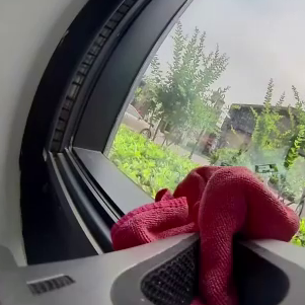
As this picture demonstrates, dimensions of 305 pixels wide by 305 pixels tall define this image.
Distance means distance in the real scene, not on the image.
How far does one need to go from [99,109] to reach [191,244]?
0.230 meters

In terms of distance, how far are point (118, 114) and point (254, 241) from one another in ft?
0.858

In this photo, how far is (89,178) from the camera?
184 mm

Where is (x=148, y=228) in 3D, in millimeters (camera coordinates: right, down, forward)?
(-5, 49, 98)

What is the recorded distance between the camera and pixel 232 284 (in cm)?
6.5

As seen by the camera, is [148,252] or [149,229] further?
[149,229]

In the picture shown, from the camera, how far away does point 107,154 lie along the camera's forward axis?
281 mm

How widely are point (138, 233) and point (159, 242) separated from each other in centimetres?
1.5

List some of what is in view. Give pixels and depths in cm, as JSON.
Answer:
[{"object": "cloth", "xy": [217, 211], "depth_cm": 8.2}]

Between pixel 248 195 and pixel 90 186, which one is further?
pixel 90 186

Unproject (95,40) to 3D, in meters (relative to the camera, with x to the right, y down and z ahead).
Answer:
(-0.088, -0.149, 0.197)

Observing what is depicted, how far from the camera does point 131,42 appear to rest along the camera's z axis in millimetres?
225

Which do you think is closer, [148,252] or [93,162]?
[148,252]

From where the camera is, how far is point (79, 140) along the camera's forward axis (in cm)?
24.7

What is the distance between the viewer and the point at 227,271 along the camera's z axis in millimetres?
68

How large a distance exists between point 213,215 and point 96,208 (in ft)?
0.355

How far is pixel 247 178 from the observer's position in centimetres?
8.1

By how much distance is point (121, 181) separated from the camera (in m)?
0.194
